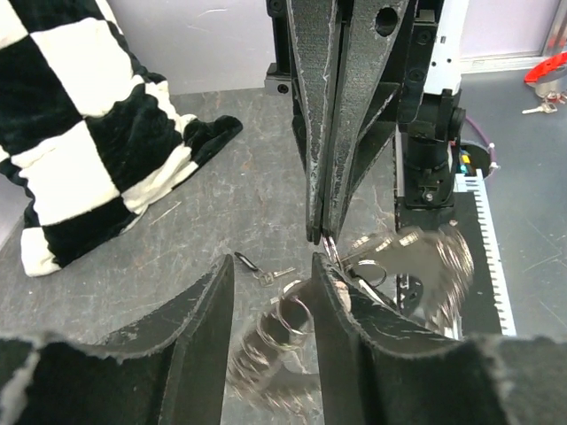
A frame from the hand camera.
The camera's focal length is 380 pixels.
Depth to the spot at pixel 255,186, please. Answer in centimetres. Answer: Around 67.6 centimetres.
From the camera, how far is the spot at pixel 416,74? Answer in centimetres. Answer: Around 17.3 centimetres.
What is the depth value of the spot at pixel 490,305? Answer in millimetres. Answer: Around 469 millimetres.
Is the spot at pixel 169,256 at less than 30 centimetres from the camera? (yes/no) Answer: No.
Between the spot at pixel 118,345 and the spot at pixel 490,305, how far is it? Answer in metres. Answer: Around 0.498 metres.
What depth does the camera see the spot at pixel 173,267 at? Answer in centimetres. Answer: Around 59.5 centimetres.
